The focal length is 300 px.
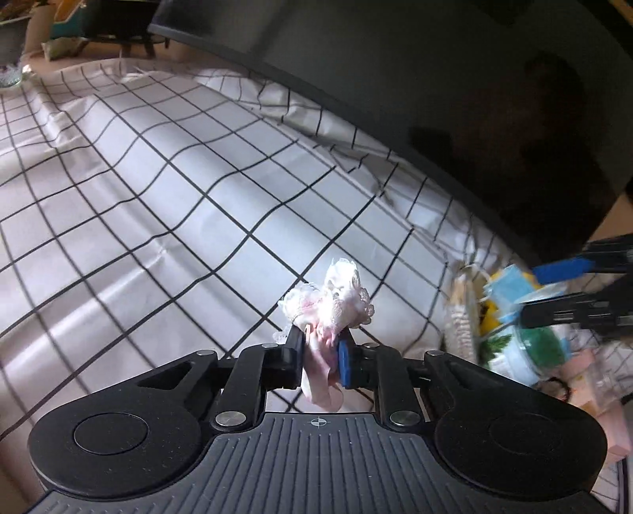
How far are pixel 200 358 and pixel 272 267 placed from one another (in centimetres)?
11.7

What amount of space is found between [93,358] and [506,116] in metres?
0.40

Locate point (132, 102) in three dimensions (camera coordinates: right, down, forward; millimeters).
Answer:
(-191, -164, 222)

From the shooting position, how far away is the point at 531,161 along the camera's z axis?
0.25 metres

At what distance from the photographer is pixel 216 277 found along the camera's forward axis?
186 mm

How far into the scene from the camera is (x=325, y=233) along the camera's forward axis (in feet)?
0.73

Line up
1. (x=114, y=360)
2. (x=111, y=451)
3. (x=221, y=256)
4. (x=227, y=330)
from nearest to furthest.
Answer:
(x=111, y=451) < (x=114, y=360) < (x=227, y=330) < (x=221, y=256)

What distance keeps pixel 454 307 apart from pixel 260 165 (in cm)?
19.9

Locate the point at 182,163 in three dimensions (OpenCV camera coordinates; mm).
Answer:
(-108, -78, 206)

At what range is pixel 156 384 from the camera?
70 mm

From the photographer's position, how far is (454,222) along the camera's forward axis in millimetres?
373

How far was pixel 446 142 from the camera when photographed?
288 millimetres

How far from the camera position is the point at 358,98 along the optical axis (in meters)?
0.30

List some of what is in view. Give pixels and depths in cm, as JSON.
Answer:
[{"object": "dark curved panel", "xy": [475, 99], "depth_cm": 24.8}, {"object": "small pink lacy cloth", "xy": [336, 301], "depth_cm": 12.4}, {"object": "checked cloth", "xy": [158, 198], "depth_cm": 19.8}]

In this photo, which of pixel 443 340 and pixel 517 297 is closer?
pixel 443 340

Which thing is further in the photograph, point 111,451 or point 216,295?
point 216,295

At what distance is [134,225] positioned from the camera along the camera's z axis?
0.18 metres

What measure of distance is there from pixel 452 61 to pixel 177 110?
29.0cm
